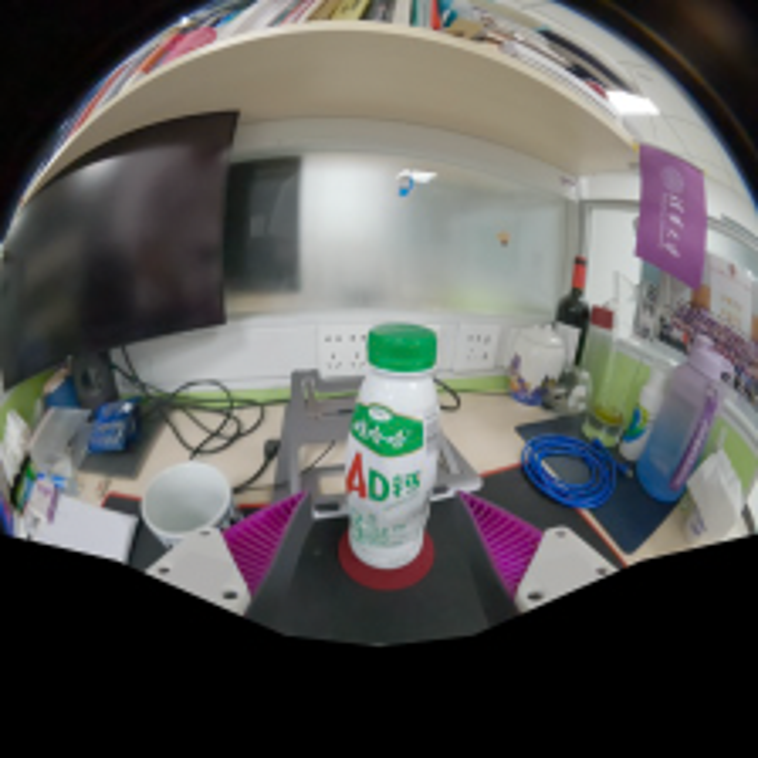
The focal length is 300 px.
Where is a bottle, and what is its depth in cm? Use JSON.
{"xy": [394, 444], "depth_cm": 15.2}
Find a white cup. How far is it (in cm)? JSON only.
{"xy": [184, 499], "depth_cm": 19.1}
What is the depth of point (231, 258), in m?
0.401
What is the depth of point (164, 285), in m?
0.298
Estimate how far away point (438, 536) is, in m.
0.258
